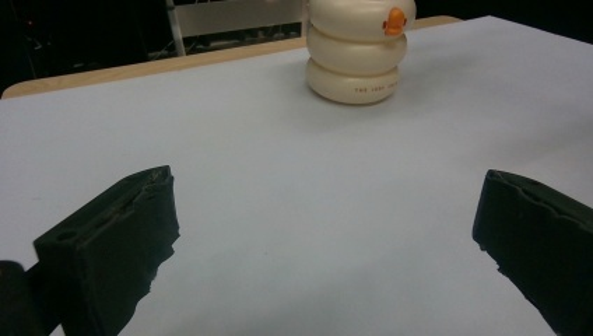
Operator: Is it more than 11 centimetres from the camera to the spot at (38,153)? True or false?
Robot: True.
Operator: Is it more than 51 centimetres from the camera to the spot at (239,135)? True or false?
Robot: False.
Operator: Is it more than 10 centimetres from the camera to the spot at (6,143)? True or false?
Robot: True.
